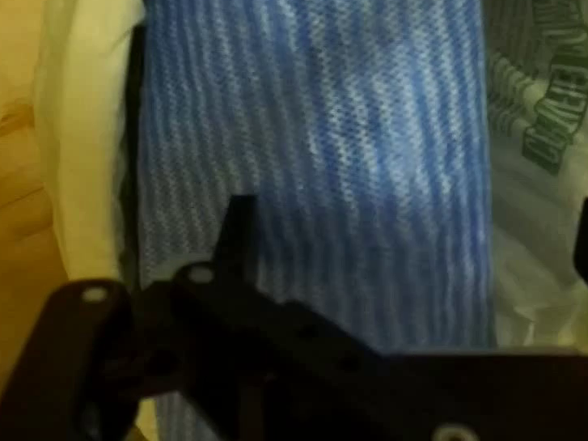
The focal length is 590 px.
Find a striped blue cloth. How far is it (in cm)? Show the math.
Position in the image: (315, 91)
Endpoints: (141, 110), (483, 101)
Size in pixels = sqrt((483 - 141)^2 + (110 - 101)^2) = 342 px
Actual size: about 9.2 cm
Depth = focal length * actual size / size in pixels = 590 * 9.2 / 342 = 15.9 cm
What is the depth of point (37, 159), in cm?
37.4
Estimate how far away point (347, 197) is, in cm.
15.2
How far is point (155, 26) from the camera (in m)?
0.157
